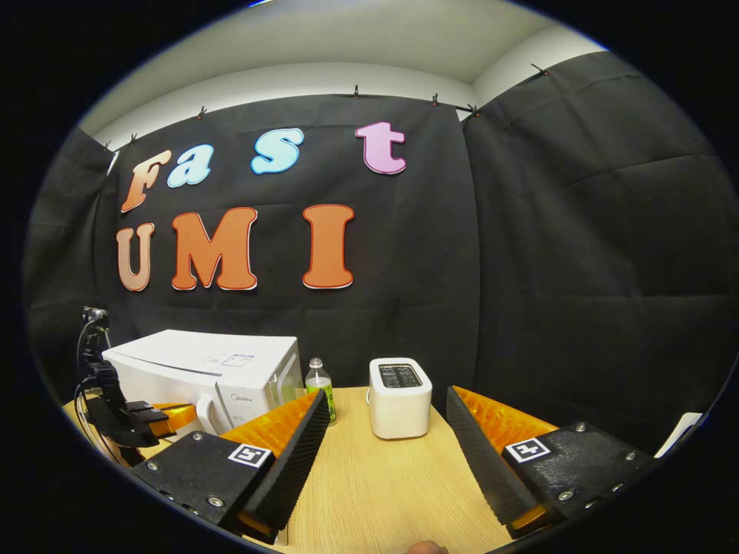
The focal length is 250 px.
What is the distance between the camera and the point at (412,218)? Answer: ~84.9 centimeters.
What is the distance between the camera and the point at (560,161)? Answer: ~53.3 centimeters.
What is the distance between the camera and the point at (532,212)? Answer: ~67.2 centimeters.
